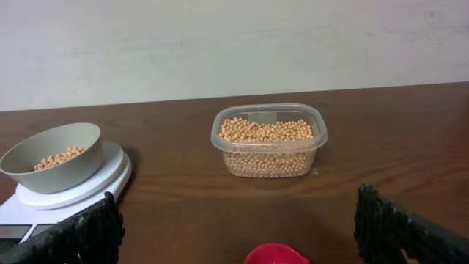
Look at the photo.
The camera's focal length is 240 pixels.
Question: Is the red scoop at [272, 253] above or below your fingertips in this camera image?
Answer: Below.

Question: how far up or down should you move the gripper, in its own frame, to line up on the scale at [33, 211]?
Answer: Down: 15.1 centimetres.

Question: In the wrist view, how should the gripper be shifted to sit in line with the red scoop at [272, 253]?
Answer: Right: 3.7 centimetres and down: 12.2 centimetres.

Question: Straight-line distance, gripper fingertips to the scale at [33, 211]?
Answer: 34.0 centimetres.

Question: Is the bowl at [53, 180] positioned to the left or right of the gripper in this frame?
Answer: Left.

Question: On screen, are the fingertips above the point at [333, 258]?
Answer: Yes.

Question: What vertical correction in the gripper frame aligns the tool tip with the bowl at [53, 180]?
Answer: Down: 10.2 centimetres.

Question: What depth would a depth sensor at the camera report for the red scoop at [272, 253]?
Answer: 21.8 centimetres.

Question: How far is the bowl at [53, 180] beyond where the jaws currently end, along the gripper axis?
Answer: 16.1 centimetres.

